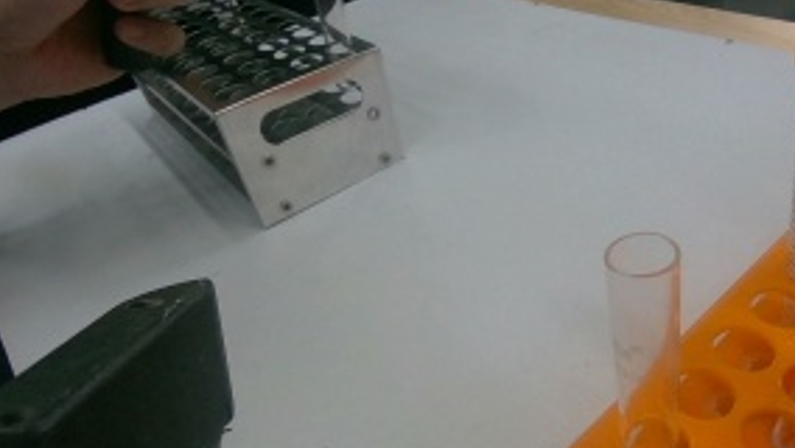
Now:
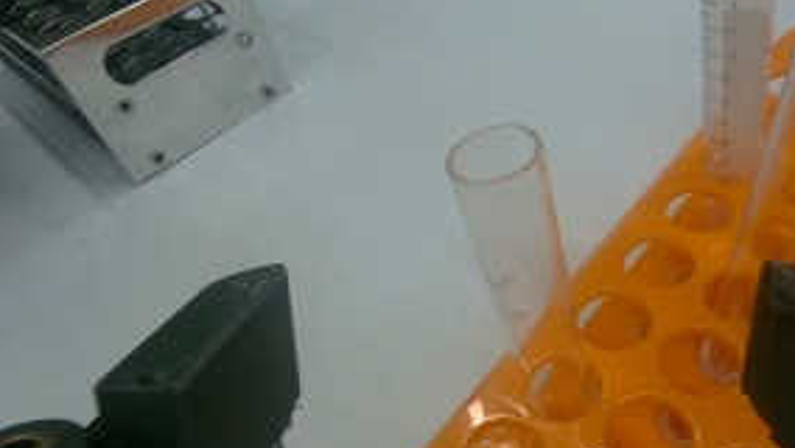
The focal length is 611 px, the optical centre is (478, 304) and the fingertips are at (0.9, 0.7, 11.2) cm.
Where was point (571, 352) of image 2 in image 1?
[666, 415]
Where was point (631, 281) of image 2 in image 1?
[717, 362]
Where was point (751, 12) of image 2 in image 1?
out of view
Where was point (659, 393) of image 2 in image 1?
out of view
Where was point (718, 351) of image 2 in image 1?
[788, 433]
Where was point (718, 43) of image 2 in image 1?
out of view
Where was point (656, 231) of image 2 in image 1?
[740, 321]
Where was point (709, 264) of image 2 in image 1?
[788, 355]
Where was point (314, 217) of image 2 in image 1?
[419, 272]
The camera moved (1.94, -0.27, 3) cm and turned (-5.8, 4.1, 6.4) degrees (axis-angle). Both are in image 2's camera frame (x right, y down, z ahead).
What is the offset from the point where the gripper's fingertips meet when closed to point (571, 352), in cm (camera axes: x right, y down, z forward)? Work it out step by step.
In image 1: (666, 415)
Lens distortion: small
With the camera's turn undone = (666, 415) rotated by (5.8, -4.1, -6.4) degrees = (625, 332)
Shift in x = 625 - 571 = 54 px
Pixels from centre = 625 - 478 = 147 px
Depth = (focal length * move right - pixels from centre * move ahead) / shift = (611 * 1.94 - 147 * 3) / 54 = (1185.34 - 441) / 54 = 744.34 / 54 = 13.8 cm
Right of the camera = (x - centre x) * depth / focal length = (571 - 478) * 13.8 / 611 = 2.1 cm
Down from the camera = (y - centre y) * depth / focal length = (352 - 304) * 13.8 / 611 = 1.1 cm
From the fingertips = (right, down, depth) - fingertips = (2.1, 1.1, 13.8) - (0.9, 0.7, 11.2) = (1.2, 0.4, 2.6) cm
Would closing now pinch that exact spot? no
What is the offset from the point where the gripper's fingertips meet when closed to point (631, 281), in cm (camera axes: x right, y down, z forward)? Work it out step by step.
In image 1: (717, 362)
Lens distortion: small
With the camera's turn undone = (717, 362) rotated by (5.8, -4.1, -6.4) degrees = (669, 276)
Shift in x = 669 - 631 = 38 px
Pixels from centre = 669 - 478 = 191 px
Depth = (focal length * move right - pixels from centre * move ahead) / shift = (611 * 1.94 - 191 * 3) / 38 = (1185.34 - 573) / 38 = 612.34 / 38 = 16.1 cm
Right of the camera = (x - centre x) * depth / focal length = (631 - 478) * 16.1 / 611 = 4.0 cm
Down from the camera = (y - centre y) * depth / focal length = (281 - 304) * 16.1 / 611 = -0.6 cm
From the fingertips = (right, down, depth) - fingertips = (4.0, -0.6, 16.1) - (0.9, 0.7, 11.2) = (3.1, -1.3, 4.9) cm
Would closing now pinch that exact spot? no
